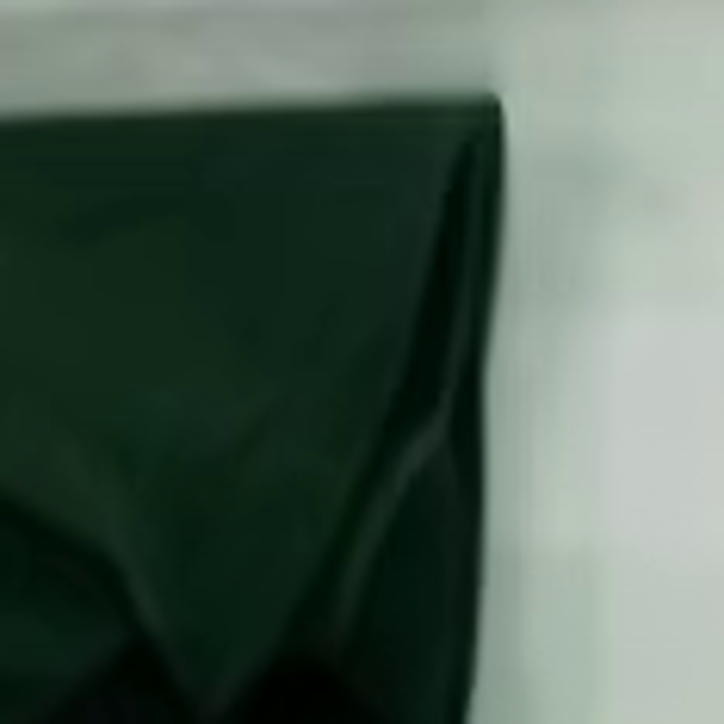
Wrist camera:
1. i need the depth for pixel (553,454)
24.0 cm
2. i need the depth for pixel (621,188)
22.6 cm
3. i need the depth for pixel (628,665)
24.4 cm
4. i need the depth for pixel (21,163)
23.7 cm
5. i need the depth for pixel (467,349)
23.0 cm
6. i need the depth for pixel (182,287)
22.9 cm
